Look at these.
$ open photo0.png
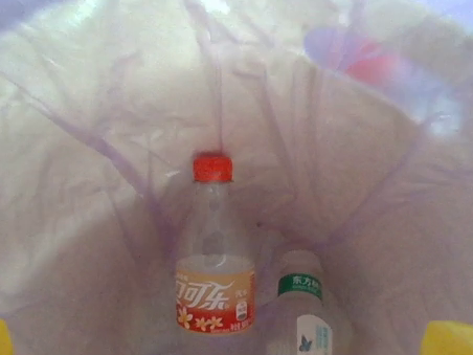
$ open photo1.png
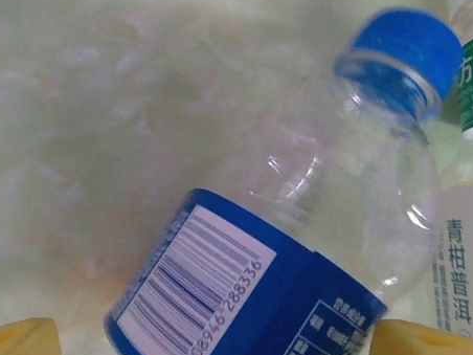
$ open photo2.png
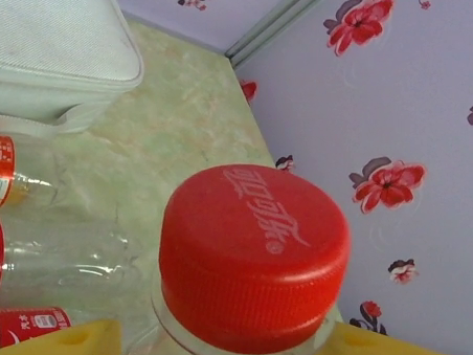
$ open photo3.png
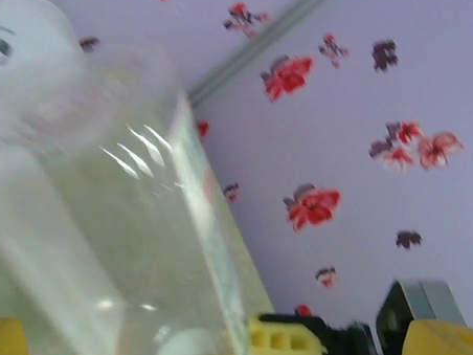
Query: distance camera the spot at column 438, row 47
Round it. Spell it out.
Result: Twenty-nine inches.
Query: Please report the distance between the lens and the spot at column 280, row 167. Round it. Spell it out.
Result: Thirty-four inches.
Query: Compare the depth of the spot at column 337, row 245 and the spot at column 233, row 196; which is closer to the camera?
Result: The spot at column 337, row 245.
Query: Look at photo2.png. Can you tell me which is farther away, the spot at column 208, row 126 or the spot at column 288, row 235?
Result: The spot at column 208, row 126.
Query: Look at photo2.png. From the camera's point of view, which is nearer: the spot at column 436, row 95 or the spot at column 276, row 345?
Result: The spot at column 276, row 345.
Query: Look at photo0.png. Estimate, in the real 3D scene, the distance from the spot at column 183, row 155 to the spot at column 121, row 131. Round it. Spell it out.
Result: Two inches.
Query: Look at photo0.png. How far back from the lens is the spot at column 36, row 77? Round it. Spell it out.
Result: Eight inches.
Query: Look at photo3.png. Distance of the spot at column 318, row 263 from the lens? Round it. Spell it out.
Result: Thirty-two inches.
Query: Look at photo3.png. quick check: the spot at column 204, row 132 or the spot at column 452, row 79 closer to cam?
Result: The spot at column 452, row 79.
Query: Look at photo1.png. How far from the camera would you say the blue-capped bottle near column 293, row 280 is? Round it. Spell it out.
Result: Three inches.
